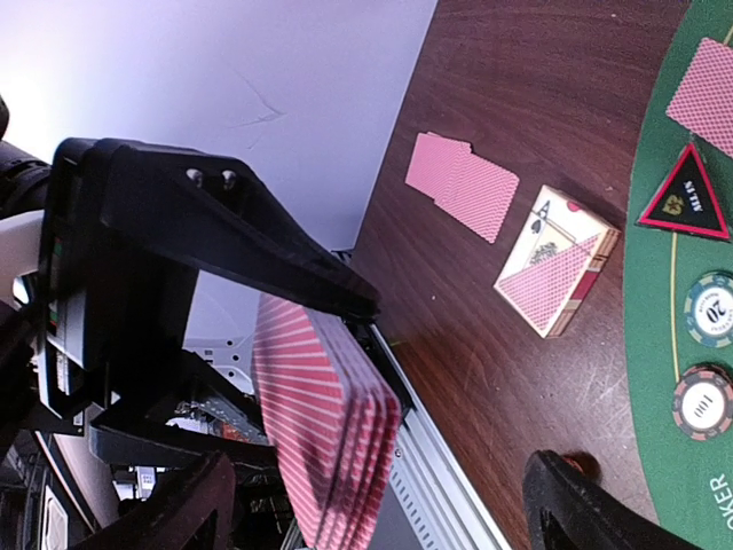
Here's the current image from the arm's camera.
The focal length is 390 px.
Suppose a detector swapped the horizontal pixel positions of the triangle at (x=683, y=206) and the pink-backed playing card at (x=479, y=194), with x growing rightward. Would the x-value it gives the triangle be too small or too large?
Answer:
too small
If the triangle and the pink-backed playing card at (x=479, y=194) were slid sideways until both sat on one line of sight from the camera, which would be hidden behind the other, the pink-backed playing card at (x=479, y=194) or the triangle?
Answer:
the pink-backed playing card
From the camera's view, which side of the pink-backed playing card at (x=479, y=194) should I push, right or left, to slide it away from the triangle?
Answer:
right
Imagine walking toward the camera from a point far beyond both objects along its line of sight. Which would you reach second, the triangle or the pink-backed playing card at (x=479, y=194)?
Answer:
the triangle
